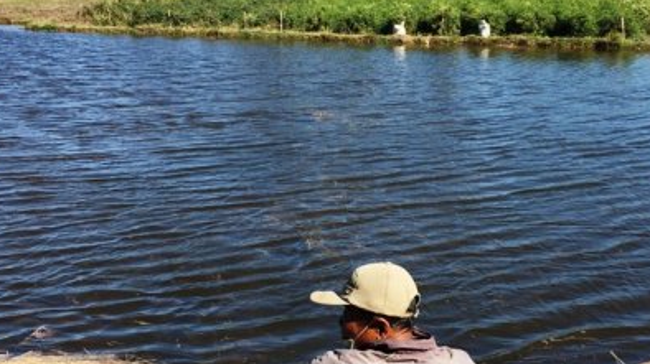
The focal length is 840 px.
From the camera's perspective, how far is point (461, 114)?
816 inches

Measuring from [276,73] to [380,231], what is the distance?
17.3 metres

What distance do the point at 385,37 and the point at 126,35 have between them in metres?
13.4

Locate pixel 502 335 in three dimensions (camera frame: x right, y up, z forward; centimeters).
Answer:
(184, -159, 861)

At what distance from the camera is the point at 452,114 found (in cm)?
2069

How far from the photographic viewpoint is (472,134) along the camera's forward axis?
1833 centimetres

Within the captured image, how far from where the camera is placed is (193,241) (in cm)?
1128

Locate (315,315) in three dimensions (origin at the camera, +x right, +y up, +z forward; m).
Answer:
(-0.10, -1.43, 8.98)

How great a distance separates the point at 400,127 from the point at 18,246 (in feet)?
32.2

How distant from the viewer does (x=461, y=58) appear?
32952mm

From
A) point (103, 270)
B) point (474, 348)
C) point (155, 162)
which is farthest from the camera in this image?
point (155, 162)

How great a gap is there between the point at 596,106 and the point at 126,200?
1390 cm

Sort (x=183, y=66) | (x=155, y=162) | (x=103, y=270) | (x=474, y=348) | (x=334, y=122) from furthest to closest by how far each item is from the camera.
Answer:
1. (x=183, y=66)
2. (x=334, y=122)
3. (x=155, y=162)
4. (x=103, y=270)
5. (x=474, y=348)

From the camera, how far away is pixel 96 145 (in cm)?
1702

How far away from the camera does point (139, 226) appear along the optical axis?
1191cm

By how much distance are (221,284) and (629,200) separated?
7.16m

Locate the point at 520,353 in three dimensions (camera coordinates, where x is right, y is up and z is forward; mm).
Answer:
(1954, -1714, 8279)

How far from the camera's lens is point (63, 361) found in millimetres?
7876

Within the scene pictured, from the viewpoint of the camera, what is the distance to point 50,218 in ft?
40.4

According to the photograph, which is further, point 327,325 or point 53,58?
point 53,58

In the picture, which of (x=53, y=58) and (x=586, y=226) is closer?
(x=586, y=226)

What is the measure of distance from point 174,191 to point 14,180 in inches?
111

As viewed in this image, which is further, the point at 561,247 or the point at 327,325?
the point at 561,247
